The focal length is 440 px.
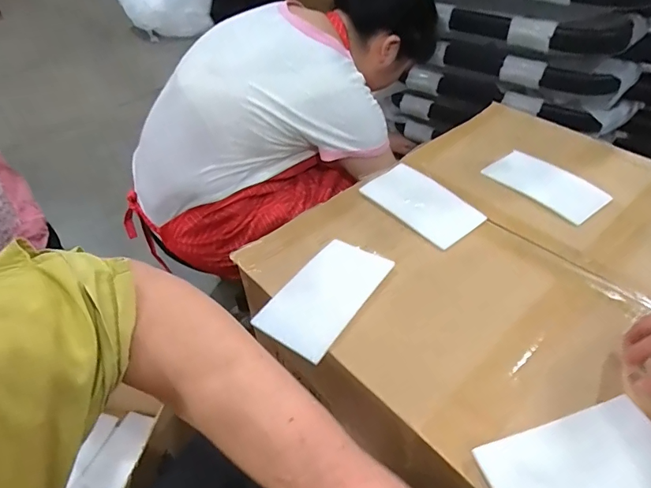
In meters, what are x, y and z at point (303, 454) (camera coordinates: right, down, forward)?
(-0.011, 0.105, 0.222)

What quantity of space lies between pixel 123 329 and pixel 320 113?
1.872ft

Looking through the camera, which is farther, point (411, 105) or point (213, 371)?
point (411, 105)

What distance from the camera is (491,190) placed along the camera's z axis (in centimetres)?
58.1

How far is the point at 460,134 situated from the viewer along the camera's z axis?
675mm

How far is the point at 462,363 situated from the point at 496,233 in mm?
186

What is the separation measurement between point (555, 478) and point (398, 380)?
13.1 centimetres

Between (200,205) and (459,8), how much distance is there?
0.68m

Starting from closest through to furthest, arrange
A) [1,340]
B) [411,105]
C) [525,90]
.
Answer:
[1,340] < [525,90] < [411,105]

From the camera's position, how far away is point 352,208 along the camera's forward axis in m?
0.56

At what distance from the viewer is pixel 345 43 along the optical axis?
79.0 centimetres

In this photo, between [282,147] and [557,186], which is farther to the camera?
[282,147]

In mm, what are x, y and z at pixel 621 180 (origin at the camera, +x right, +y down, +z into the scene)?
(391, -85, 582)

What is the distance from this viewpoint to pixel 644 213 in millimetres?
536

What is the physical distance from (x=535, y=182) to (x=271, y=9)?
0.55 meters

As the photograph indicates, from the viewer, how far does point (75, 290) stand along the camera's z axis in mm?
242

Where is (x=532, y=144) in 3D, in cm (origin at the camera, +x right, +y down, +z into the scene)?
(30.5, -14.7, 64.9)

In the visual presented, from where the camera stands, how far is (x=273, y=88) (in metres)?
0.74

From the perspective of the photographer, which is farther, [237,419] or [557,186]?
[557,186]

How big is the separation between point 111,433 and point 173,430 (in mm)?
299

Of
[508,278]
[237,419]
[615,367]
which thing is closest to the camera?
[237,419]

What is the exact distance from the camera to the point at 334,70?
73.9cm

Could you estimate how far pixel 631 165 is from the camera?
23.97 inches
